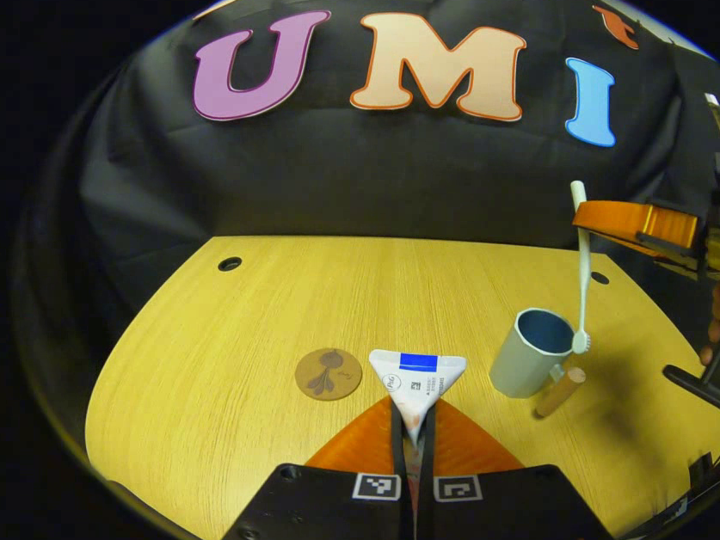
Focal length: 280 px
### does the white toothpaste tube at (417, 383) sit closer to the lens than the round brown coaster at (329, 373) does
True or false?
true

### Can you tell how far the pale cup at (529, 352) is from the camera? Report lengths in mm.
211 mm, roughly.

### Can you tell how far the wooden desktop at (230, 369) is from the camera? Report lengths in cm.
It's 31.2 cm away.

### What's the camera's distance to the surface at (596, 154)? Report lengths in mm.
It's 431 mm away.

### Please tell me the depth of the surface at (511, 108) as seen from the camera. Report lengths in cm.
Close to 41.1 cm.

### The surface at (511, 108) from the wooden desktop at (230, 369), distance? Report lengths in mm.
Somewhere around 709 mm.

